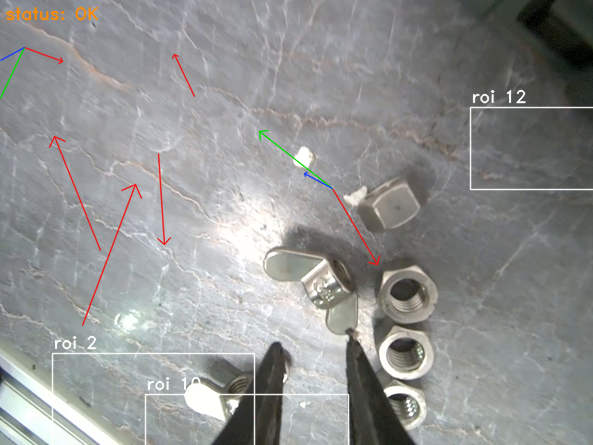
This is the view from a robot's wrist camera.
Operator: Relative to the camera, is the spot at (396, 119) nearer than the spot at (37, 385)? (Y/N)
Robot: Y.
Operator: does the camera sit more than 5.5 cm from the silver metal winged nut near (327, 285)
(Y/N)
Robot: Y.
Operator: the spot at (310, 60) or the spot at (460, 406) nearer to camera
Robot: spot at (310, 60)
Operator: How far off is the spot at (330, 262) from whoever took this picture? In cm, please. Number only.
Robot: 11.3
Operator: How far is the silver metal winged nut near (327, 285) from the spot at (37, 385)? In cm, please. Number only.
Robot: 20.6
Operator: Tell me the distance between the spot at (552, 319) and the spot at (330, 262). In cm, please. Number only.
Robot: 10.3
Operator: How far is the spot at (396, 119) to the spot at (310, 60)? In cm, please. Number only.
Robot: 4.3
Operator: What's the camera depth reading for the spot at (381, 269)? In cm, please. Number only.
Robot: 11.8
